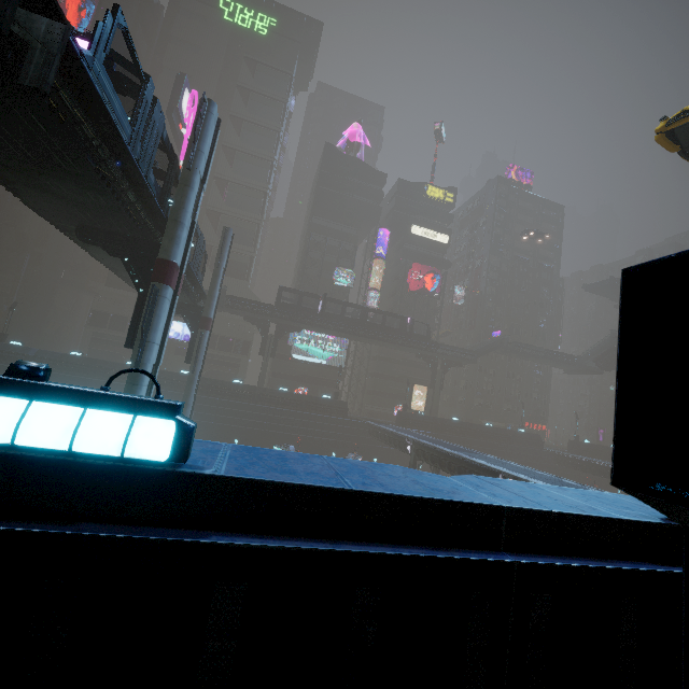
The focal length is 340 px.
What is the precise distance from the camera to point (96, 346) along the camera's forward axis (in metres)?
51.4

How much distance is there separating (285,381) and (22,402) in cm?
5256

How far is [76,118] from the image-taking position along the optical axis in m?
8.85

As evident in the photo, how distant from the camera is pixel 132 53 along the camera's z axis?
419 inches

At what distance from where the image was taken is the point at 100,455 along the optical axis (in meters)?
2.15

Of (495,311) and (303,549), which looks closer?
(303,549)

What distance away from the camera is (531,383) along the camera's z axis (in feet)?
212

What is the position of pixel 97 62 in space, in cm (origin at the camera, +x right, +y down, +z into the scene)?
(-640, -730, 893)

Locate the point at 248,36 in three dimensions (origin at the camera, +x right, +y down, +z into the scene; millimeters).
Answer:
(-17507, -56041, 62594)

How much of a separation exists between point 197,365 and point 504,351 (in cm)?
4675

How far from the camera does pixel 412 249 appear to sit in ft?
203

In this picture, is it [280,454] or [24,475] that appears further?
[280,454]

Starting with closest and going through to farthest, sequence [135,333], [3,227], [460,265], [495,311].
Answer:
1. [135,333]
2. [3,227]
3. [495,311]
4. [460,265]

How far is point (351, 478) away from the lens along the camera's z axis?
2867 mm

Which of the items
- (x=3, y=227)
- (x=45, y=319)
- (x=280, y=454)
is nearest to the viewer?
(x=280, y=454)

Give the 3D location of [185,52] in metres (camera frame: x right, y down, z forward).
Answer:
(-27.35, -50.35, 59.34)

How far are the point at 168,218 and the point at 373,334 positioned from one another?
34826mm

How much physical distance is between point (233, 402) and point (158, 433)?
41.5 metres

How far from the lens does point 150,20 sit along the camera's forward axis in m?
64.0

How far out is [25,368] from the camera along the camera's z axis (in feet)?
6.98

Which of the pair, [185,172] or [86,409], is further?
[185,172]

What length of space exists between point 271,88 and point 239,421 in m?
60.5

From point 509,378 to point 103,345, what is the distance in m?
68.1
